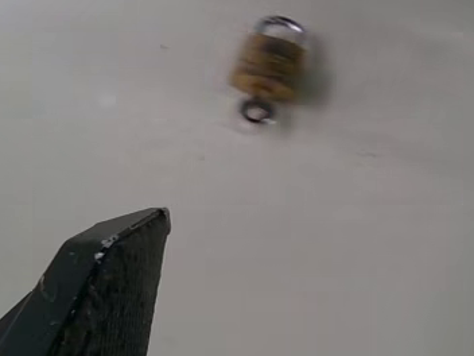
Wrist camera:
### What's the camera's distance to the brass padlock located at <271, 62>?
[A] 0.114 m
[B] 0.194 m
B

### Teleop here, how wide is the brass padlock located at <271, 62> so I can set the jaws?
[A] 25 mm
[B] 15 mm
A

